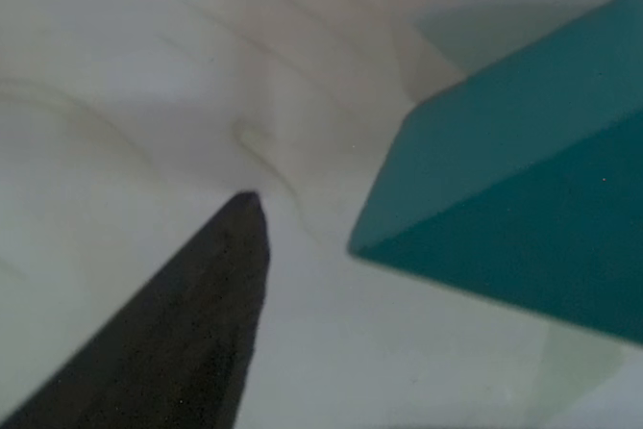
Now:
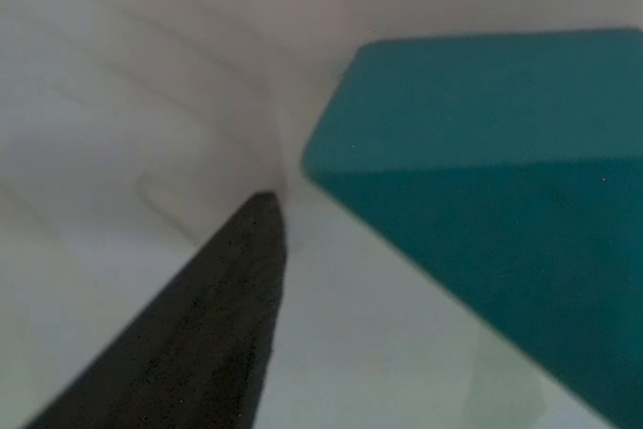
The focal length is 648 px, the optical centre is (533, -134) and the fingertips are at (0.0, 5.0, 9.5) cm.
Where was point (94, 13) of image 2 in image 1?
out of view
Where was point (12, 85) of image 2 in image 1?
[123, 33]
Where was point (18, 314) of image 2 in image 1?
[129, 248]
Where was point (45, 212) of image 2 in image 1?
[152, 154]
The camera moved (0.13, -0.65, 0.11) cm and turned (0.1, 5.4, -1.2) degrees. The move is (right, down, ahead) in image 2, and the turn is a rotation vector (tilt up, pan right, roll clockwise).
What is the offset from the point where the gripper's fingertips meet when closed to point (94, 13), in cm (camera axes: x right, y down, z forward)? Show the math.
Match in image 1: out of view, so can't triangulate
Estimated depth ≈ 9.3 cm
Right of the camera = (x - centre x) × depth / focal length = (94 - 533) × 9.3 / 648 = -6.3 cm
Down from the camera = (y - centre y) × depth / focal length = (13 - (-134)) × 9.3 / 648 = 2.1 cm
Offset = (right, down, depth) - fingertips = (-6.3, 2.1, 9.3) - (0.0, 5.0, 9.5) = (-6.3, -2.9, -0.2) cm
If I closed now, would that point be between the fingertips? no
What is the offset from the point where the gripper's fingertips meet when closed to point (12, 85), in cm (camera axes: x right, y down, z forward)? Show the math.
Match in image 1: (123, 33)
Lens distortion: small
Without the rotation = (123, 33) rotated by (-0.1, -5.4, 1.2) degrees = (28, 36)
Parallax in y = 36 - 85 = -49 px
Pixels from centre = 36 - (-134) = 170 px
Depth = (focal length × move down - pixels from centre × move ahead) / parallax = (648 × (-0.65) - 170 × 0.11) / (-49) = (-421.2 - 18.7) / (-49) = -439.9 / (-49) = 9.0 cm
Right of the camera ≈ -7.2 cm
Down from the camera ≈ 2.8 cm
Offset = (right, down, depth) - fingertips = (-7.2, 2.8, 9.0) - (0.0, 5.0, 9.5) = (-7.2, -2.2, -0.5) cm
If I closed now, would that point be between the fingertips? no
